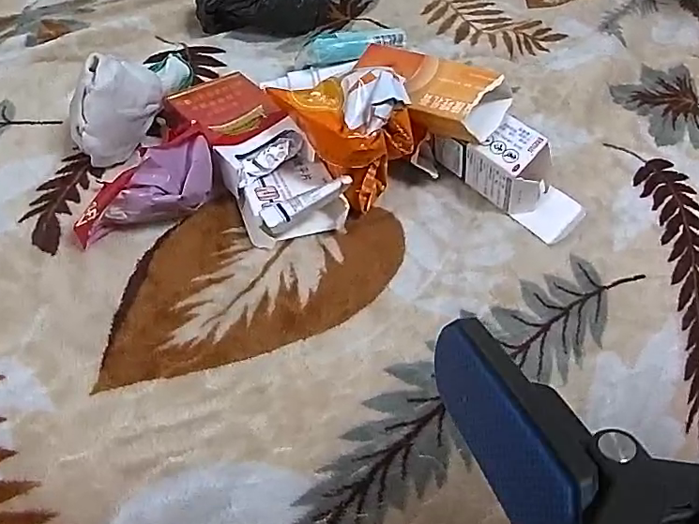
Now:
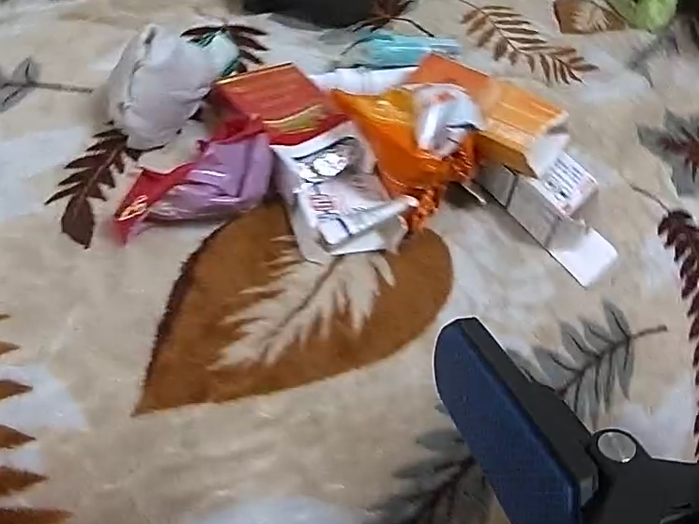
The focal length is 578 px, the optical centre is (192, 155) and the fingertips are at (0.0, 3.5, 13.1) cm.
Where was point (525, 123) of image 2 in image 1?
[462, 93]
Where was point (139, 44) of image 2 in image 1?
[86, 72]
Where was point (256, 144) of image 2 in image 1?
[195, 146]
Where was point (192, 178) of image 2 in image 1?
[135, 182]
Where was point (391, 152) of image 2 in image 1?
[324, 137]
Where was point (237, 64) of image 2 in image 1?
[192, 80]
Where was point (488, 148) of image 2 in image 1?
[428, 123]
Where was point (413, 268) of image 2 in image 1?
[362, 245]
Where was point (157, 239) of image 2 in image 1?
[115, 242]
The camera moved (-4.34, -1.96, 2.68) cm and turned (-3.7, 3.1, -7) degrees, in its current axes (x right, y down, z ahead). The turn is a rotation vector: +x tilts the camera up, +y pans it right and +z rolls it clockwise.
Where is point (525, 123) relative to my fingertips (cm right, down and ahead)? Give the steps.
Match in image 1: (462, 93)
Lens distortion: too large to triangulate
Estimated depth ≈ 28.2 cm
Right of the camera ≈ 18.5 cm
Down from the camera ≈ -1.8 cm
Offset = (right, down, depth) - fingertips = (18.5, -1.8, 28.2) - (0.0, 3.5, 13.1) = (18.5, -5.3, 15.1) cm
Is that point where the fingertips would close? no
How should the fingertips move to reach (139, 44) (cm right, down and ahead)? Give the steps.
Match in image 1: (86, 72)
Lens distortion: small
With the camera's turn undone = (86, 72) rotated by (3.7, -3.1, 7) degrees = (65, 18)
Disparity in x = 65 - 139 = -74 px
Pixels from centre = 65 - 192 = -127 px
Depth = (focal length × move right - pixels from centre × move ahead) / disparity = (578 × (-4.34) - (-127) × 2.68) / (-74) = (-2508.52 - (-340.36)) / (-74) = -2168.16 / (-74) = 29.3 cm
Right of the camera = (x - centre x) × depth / focal length = (139 - 192) × 29.3 / 578 = -2.7 cm
Down from the camera = (y - centre y) × depth / focal length = (44 - 155) × 29.3 / 578 = -5.6 cm
Offset = (right, down, depth) - fingertips = (-2.7, -5.6, 29.3) - (0.0, 3.5, 13.1) = (-2.7, -9.1, 16.2) cm
Is that point where the fingertips would close? no
